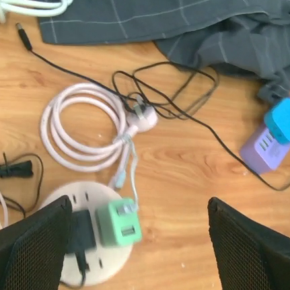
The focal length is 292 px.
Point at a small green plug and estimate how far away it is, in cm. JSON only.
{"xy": [118, 223], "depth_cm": 25.0}
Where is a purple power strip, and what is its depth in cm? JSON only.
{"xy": [262, 149], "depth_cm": 41.1}
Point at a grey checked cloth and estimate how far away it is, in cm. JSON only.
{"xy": [172, 28], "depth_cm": 41.6}
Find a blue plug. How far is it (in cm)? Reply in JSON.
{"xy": [284, 120], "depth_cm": 42.3}
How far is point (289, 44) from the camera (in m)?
0.50
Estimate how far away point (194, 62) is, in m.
0.41
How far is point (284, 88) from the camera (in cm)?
47.7
